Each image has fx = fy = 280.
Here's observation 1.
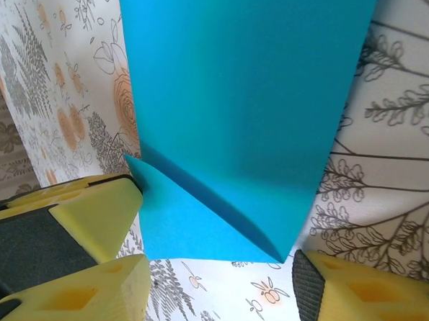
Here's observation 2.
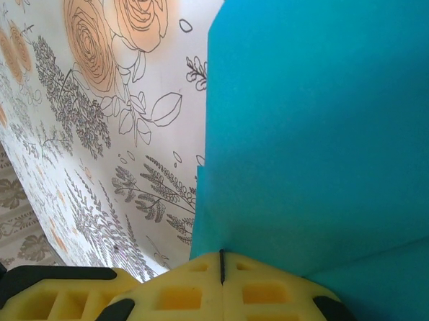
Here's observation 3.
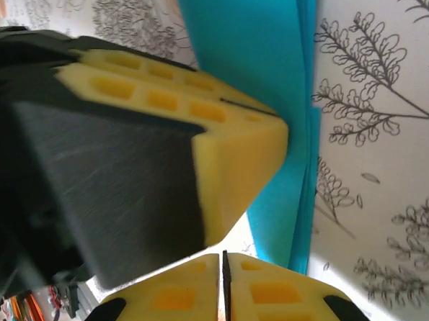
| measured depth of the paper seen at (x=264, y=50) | 88 mm |
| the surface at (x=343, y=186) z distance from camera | 83 mm |
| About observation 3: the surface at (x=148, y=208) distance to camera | 66 mm |
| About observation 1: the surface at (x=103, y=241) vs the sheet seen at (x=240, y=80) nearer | The sheet seen at (x=240, y=80) |
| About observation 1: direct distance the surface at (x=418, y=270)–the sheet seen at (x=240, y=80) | 68 mm |
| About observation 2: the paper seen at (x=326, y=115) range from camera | 49 mm |
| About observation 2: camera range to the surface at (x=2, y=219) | 598 mm |
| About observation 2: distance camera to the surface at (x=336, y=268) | 61 mm |
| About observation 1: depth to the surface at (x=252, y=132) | 89 mm |
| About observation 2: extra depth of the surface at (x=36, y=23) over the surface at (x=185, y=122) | 58 mm |
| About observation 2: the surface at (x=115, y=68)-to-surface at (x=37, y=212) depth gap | 409 mm |
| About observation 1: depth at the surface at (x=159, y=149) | 132 mm |
